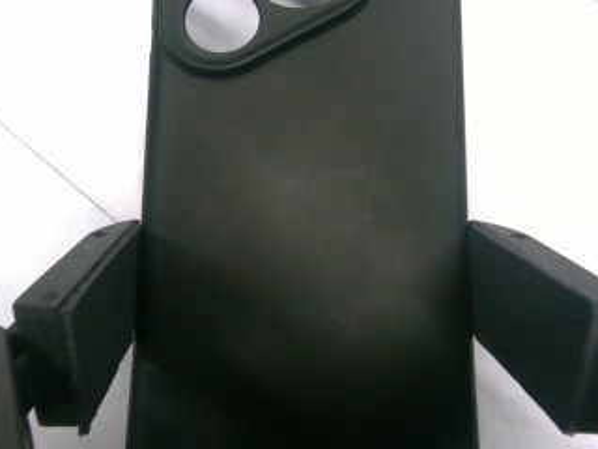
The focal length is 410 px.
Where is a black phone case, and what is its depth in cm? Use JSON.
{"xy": [303, 350], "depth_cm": 8.2}
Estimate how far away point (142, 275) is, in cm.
8.3
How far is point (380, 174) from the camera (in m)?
0.083
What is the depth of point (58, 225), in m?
0.120
